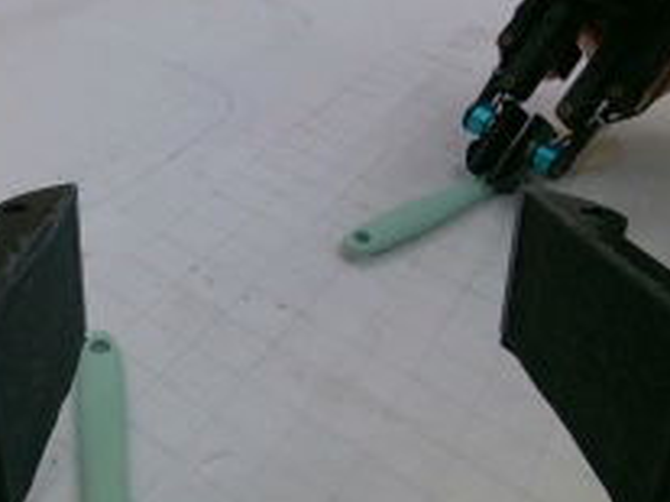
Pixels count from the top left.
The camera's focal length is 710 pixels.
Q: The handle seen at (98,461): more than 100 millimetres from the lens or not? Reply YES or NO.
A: YES.
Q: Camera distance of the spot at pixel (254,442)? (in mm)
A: 233 millimetres.
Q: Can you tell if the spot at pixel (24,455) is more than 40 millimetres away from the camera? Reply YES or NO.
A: YES.
